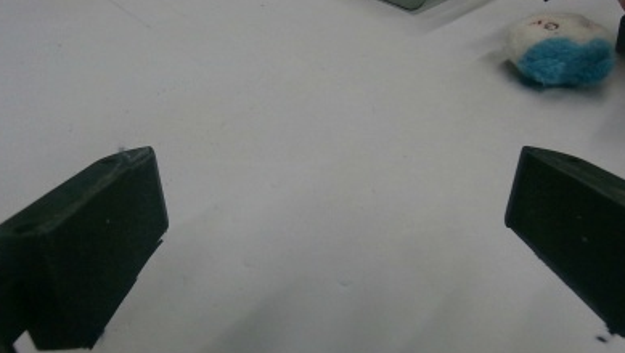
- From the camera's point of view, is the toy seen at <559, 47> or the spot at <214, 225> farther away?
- the toy seen at <559, 47>
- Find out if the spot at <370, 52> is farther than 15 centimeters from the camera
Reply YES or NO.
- YES
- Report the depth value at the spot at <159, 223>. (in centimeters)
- approximately 8.4 centimeters
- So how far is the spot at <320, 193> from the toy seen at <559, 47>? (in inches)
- approximately 7.0 inches
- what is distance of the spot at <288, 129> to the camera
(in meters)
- approximately 0.188 meters
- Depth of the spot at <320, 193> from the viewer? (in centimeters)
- approximately 15.9 centimeters
